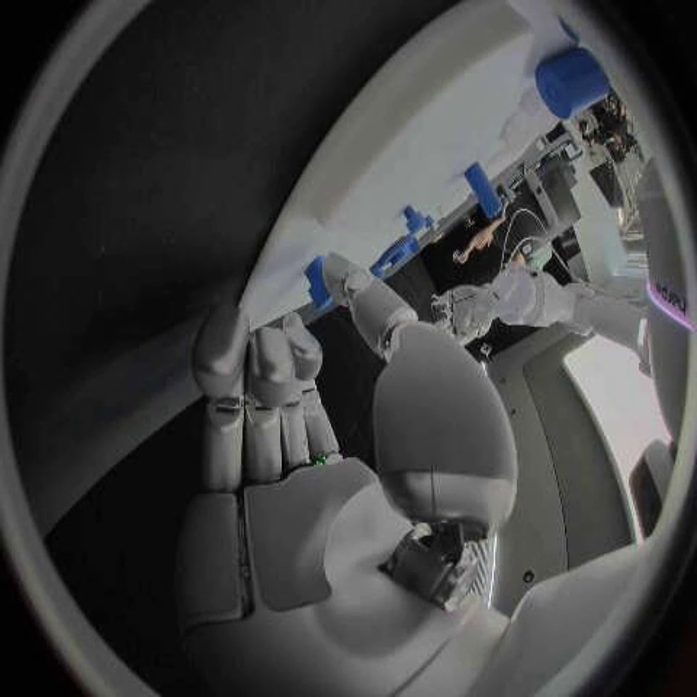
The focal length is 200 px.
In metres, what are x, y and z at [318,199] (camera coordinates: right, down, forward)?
(-0.010, -0.048, 0.070)

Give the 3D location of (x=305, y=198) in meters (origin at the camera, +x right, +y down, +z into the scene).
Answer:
(-0.016, -0.051, 0.072)

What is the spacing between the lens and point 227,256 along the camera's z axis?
0.078 metres

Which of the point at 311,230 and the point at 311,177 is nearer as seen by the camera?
the point at 311,177

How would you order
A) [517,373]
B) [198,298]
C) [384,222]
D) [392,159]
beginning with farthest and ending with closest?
1. [517,373]
2. [384,222]
3. [198,298]
4. [392,159]

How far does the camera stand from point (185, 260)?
2.31 inches

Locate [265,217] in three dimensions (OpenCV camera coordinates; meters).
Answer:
(-0.035, -0.048, 0.077)

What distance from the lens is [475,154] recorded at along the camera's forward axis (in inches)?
3.74

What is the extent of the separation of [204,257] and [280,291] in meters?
0.077

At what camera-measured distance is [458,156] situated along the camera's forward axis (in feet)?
0.278

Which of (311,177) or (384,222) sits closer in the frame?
(311,177)

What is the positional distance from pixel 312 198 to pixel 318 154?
0.048 ft

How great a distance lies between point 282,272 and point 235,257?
0.125 feet

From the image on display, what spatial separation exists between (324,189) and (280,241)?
0.110ft

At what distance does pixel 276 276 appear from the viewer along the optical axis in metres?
0.118

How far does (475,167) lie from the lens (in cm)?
10.9

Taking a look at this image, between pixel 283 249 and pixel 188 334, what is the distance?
73 millimetres

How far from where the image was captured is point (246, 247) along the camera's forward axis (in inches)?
3.31

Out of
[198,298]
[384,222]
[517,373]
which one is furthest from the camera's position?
[517,373]

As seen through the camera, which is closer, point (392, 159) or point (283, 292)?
point (392, 159)

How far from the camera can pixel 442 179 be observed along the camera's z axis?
0.352ft

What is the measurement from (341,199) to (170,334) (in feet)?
0.342

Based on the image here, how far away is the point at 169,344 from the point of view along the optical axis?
0.088 m
